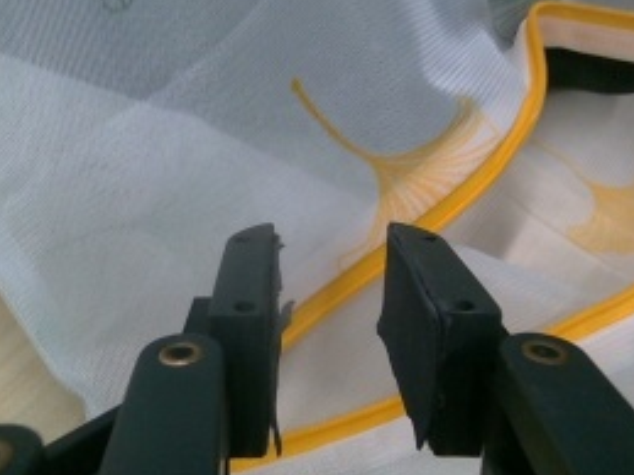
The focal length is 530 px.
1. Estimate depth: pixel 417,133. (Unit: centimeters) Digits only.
19.7
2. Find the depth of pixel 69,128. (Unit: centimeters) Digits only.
14.8
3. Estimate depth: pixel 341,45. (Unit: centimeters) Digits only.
18.5
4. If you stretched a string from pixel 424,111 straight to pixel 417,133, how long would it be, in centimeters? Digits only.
0.9
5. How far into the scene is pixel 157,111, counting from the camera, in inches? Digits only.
6.3
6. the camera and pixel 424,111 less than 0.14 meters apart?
No
